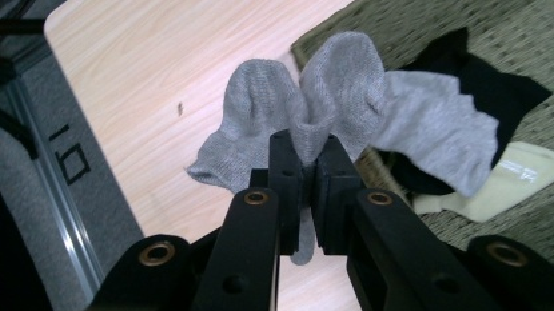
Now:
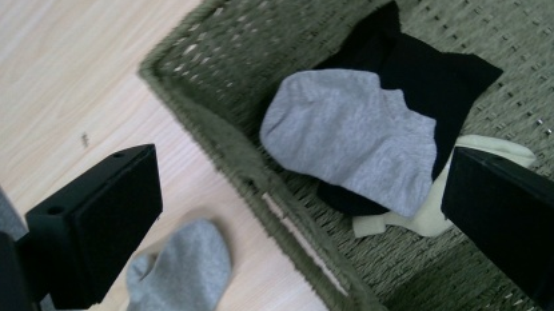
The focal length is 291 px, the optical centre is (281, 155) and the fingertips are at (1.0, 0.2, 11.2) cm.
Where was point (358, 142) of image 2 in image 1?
[436, 130]
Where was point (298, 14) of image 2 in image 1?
[392, 26]
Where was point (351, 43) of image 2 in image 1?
[425, 56]
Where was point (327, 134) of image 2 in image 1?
[411, 121]
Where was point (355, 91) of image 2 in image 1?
[437, 90]
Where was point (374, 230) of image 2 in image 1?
[432, 209]
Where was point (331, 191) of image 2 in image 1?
[405, 169]
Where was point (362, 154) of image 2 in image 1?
[438, 140]
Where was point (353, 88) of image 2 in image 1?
[435, 88]
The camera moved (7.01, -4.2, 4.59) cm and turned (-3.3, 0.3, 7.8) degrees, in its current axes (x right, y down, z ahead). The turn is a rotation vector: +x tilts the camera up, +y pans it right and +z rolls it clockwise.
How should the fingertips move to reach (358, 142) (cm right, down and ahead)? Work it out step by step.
Match in image 1: (436, 130)
Lens distortion: small
Without the rotation = (436, 130) rotated by (3.3, -0.3, -7.8) degrees = (429, 92)
Disparity in x = 429 - 358 = 71 px
Pixels from centre = 429 - 281 = 148 px
Depth = (focal length · move right - pixels from centre · move ahead) / disparity = (291 · 7.01 - 148 · 4.59) / 71 = (2039.91 - 679.32) / 71 = 1360.59 / 71 = 19.2 cm
Right of the camera = (x - centre x) · depth / focal length = (358 - 281) · 19.2 / 291 = 5.1 cm
Down from the camera = (y - centre y) · depth / focal length = (142 - 155) · 19.2 / 291 = -0.9 cm
From the fingertips = (right, down, depth) - fingertips = (5.1, -0.9, 19.2) - (1.0, 0.2, 11.2) = (4.1, -1.1, 8.0) cm
Is that point where the fingertips would close? no
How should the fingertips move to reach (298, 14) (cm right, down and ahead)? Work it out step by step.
Match in image 1: (392, 26)
Lens distortion: small
Without the rotation = (392, 26) rotated by (3.3, -0.3, -7.8) degrees = (373, -9)
Disparity in x = 373 - 298 = 75 px
Pixels from centre = 373 - 281 = 92 px
Depth = (focal length · move right - pixels from centre · move ahead) / disparity = (291 · 7.01 - 92 · 4.59) / 75 = (2039.91 - 422.28) / 75 = 1617.63 / 75 = 21.6 cm
Right of the camera = (x - centre x) · depth / focal length = (298 - 281) · 21.6 / 291 = 1.3 cm
Down from the camera = (y - centre y) · depth / focal length = (14 - 155) · 21.6 / 291 = -10.5 cm
From the fingertips = (right, down, depth) - fingertips = (1.3, -10.5, 21.6) - (1.0, 0.2, 11.2) = (0.3, -10.7, 10.4) cm
Is that point where the fingertips would close? no
